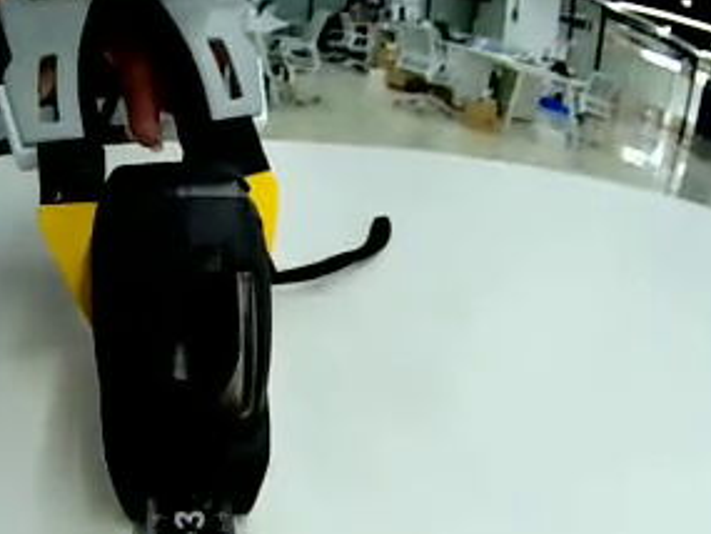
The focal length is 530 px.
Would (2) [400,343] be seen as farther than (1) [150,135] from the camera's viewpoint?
Yes

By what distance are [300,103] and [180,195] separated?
3.81m

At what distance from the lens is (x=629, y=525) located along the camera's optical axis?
0.16 metres

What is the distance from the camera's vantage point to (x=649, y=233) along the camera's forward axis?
1.474ft

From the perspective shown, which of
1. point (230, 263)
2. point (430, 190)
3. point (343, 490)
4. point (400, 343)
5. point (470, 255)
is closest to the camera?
point (230, 263)

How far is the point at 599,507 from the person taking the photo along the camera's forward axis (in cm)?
16.6

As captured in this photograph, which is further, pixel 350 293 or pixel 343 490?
pixel 350 293

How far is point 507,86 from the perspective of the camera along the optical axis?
405.9 cm

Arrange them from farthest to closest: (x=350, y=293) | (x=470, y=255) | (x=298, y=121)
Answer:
1. (x=298, y=121)
2. (x=470, y=255)
3. (x=350, y=293)

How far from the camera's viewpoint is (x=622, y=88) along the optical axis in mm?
4639

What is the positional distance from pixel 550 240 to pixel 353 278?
0.581ft

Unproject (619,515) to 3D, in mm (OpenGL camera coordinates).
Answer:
(105, -84, -163)

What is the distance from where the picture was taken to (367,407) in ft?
0.64

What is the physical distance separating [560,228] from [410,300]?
0.662ft

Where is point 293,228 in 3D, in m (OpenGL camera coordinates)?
(-0.038, 0.024, -0.324)

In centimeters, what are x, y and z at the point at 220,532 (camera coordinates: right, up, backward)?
(-3.2, -6.8, -12.0)

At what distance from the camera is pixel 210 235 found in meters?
0.12

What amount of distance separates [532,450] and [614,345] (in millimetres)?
109

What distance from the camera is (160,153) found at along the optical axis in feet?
1.43

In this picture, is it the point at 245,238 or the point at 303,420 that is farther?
the point at 303,420

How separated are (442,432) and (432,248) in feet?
0.51

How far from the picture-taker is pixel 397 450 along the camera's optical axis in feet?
0.58

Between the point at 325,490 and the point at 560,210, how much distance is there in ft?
1.20
